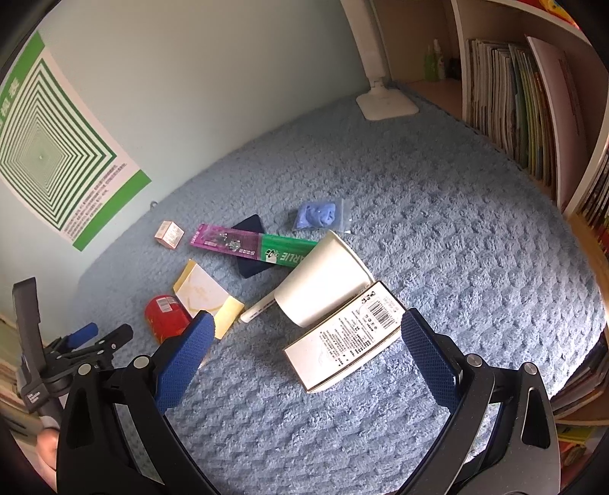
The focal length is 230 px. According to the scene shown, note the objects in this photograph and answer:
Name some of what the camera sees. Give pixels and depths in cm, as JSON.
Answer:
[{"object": "rectangular white carton", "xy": [345, 337], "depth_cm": 18.4}]

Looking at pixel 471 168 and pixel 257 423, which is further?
pixel 471 168

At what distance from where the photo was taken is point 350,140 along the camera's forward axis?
14.24 inches

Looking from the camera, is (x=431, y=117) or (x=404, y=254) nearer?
(x=404, y=254)

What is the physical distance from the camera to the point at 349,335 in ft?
0.605

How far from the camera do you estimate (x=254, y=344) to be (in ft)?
0.738

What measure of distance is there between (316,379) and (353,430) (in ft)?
0.212

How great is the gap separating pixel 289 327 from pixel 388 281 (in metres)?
0.106

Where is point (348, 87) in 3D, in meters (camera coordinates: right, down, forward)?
(0.087, -0.351, 0.417)

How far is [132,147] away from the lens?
393 mm

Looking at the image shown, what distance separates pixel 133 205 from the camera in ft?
1.624

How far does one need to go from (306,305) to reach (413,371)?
11.4 cm

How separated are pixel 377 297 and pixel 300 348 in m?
0.081

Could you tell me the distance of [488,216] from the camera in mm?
179

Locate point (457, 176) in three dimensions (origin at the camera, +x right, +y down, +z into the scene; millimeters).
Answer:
(173, -84, 222)

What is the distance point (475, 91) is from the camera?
249mm

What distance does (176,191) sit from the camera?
50.9cm

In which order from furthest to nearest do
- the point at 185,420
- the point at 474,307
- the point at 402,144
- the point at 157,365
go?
the point at 402,144, the point at 185,420, the point at 474,307, the point at 157,365
